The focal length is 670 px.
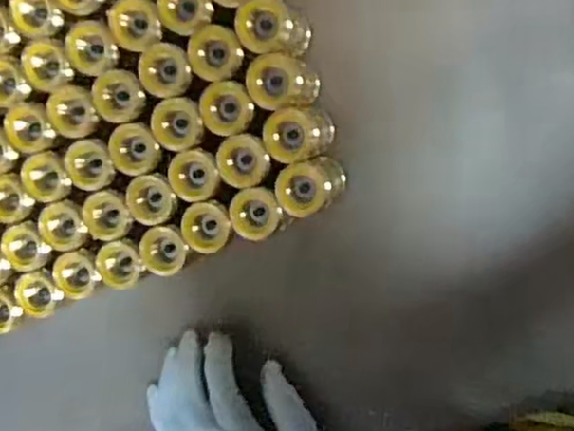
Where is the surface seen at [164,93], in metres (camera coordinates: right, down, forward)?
(-0.074, -0.074, 0.406)

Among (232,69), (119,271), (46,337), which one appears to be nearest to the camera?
(232,69)

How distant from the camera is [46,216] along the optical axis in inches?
17.10

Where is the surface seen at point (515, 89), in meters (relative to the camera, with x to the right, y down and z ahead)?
(0.139, -0.076, 0.401)

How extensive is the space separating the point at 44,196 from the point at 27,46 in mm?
94

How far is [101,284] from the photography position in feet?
1.418

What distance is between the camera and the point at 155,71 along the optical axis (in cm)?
40.3

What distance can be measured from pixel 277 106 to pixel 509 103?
0.466 feet

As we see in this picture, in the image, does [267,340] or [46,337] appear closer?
[267,340]

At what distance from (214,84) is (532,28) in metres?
0.191

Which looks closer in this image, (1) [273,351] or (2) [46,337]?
(1) [273,351]

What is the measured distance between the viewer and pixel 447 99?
16.31 inches

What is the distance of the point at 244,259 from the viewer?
44.5 cm

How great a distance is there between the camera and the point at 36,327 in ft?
1.921

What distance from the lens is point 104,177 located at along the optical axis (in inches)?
16.57

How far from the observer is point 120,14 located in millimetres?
398

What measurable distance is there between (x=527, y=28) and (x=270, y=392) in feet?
0.929

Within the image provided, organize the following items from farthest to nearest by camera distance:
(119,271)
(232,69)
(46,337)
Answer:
(46,337) > (119,271) > (232,69)

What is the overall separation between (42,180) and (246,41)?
166 millimetres

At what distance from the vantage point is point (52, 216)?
0.434 metres

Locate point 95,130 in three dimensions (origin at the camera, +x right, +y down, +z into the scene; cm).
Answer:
(-11.9, -5.3, 41.8)

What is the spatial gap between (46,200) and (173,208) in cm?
8.9
